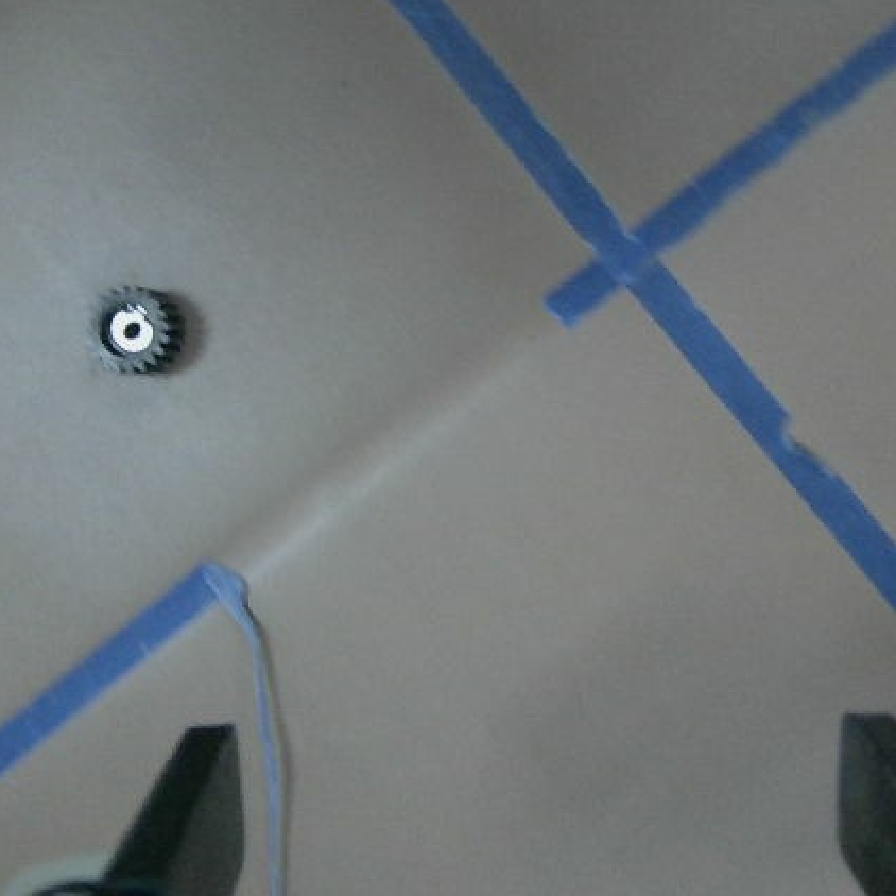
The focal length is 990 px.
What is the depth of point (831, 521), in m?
0.23
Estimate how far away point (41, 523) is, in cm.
25.1
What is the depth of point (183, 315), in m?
0.25
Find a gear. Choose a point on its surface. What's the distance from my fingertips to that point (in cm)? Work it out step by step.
Where the fingertips would meet: pixel (533, 742), depth: about 16.0 cm
Gear: pixel (139, 328), depth: about 24.6 cm
Ahead = object depth - fingertip depth = 24.6 - 16.0 = 8.6 cm
Right of the fingertips: about -9.2 cm
Down from the fingertips: about -7.2 cm
Total distance = sqrt(ahead^2 + right^2 + down^2) = sqrt(8.6^2 + (-9.2)^2 + (-7.2)^2) = 14.5 cm
